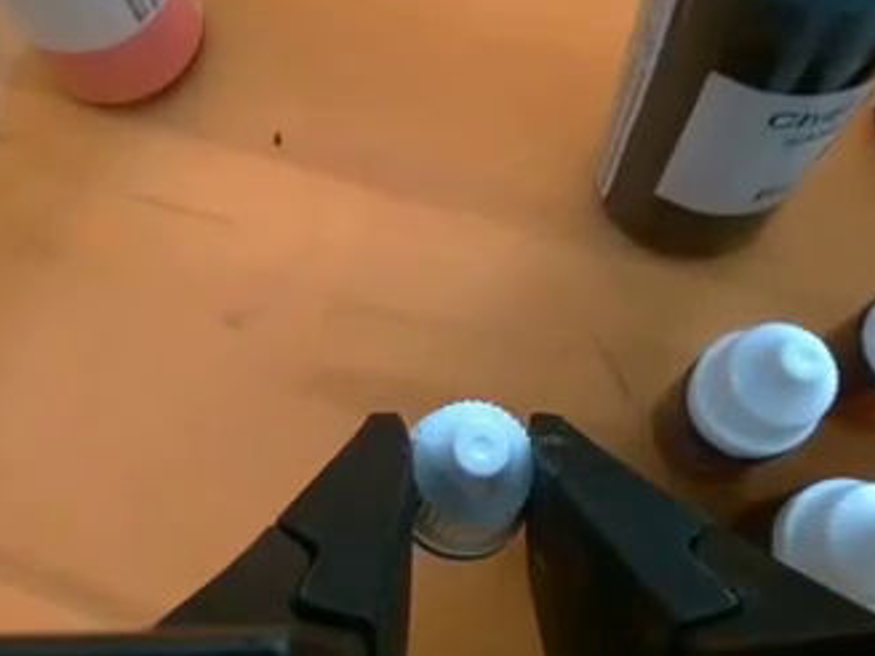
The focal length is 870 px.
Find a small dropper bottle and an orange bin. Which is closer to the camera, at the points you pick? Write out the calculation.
Small dropper bottle: at (470, 473), depth ≈ 9.6 cm
Orange bin: at (60, 326), depth ≈ 16.8 cm
Depths: 9.6 < 16.8
Closer: small dropper bottle
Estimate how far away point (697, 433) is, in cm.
12.8
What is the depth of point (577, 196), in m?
0.167
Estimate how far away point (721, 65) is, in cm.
10.4
